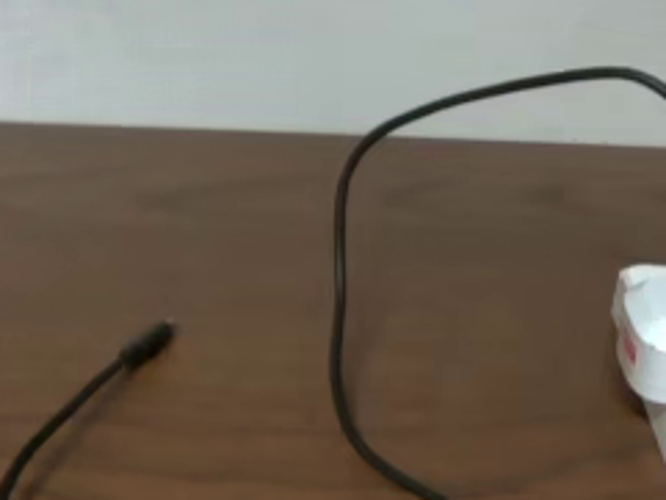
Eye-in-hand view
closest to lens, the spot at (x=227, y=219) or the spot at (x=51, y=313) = spot at (x=51, y=313)
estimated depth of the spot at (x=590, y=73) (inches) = 21.7
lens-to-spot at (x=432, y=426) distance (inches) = 14.1
